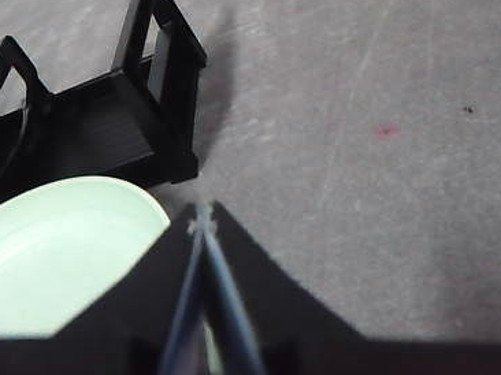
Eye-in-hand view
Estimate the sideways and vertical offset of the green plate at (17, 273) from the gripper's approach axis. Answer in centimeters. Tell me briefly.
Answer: Move the gripper 10.2 cm left and 13.9 cm down.
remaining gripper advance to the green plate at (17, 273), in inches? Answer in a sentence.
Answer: To be level with the green plate at (17, 273), the gripper must still advance 6.6 in.
